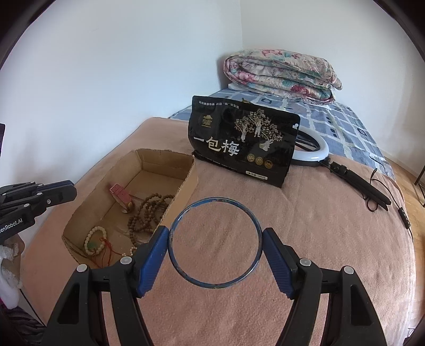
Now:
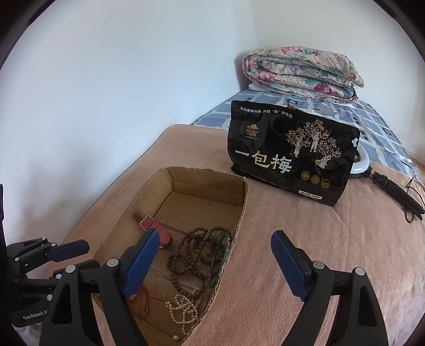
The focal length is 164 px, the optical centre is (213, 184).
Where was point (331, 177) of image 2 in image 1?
[273, 159]
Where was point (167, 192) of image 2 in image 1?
[137, 170]
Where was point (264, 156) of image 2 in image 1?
[216, 141]
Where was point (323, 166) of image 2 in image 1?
[266, 149]
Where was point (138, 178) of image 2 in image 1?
[115, 161]
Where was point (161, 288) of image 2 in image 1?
[121, 243]
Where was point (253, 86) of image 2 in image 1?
[232, 85]
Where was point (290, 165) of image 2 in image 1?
[238, 149]
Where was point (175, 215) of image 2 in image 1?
[140, 188]
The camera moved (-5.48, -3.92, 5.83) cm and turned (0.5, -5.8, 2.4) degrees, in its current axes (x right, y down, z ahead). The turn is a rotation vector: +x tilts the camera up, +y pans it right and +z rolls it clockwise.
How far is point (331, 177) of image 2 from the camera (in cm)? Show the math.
In image 1: (273, 159)
Lens distortion: too large to triangulate
Estimated depth: about 21.9 cm
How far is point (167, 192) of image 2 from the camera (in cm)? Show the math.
In image 1: (137, 170)
Lens distortion: too large to triangulate
Estimated depth: about 32.2 cm
